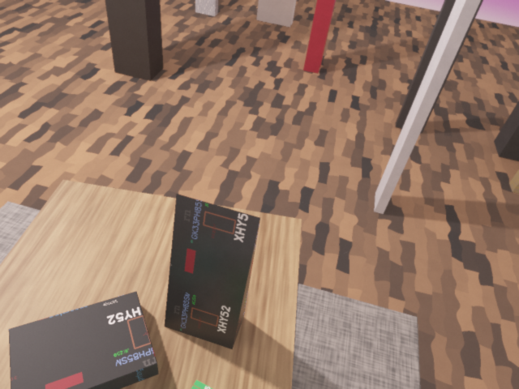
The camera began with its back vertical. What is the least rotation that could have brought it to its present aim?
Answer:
42 deg
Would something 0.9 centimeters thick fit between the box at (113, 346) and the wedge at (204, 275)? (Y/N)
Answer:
Y
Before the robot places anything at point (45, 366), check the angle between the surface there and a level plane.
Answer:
0 deg
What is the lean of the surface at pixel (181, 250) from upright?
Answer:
14 deg
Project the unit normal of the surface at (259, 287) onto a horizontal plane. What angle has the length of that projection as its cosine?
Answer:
90 deg
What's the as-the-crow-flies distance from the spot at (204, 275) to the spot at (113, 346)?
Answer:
11.7 centimeters
